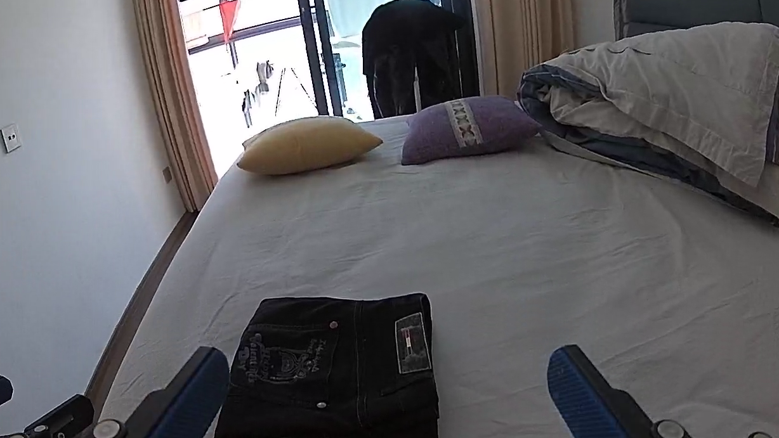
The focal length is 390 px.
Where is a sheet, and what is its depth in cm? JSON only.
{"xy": [708, 310], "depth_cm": 44.5}
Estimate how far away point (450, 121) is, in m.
1.14
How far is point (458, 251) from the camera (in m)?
0.68
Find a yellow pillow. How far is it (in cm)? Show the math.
Position in the image: (317, 142)
Edge pixels: (241, 156), (369, 132)
Size in the image = √((369 − 241)² + (156 − 132)²) = 130 px
Real size ≈ 39.2 cm
Depth = focal length × real size / size in the image = 390 × 39.2 / 130 = 117.6 cm
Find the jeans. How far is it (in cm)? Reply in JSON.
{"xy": [331, 380], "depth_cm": 41.3}
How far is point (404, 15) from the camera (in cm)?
209.6
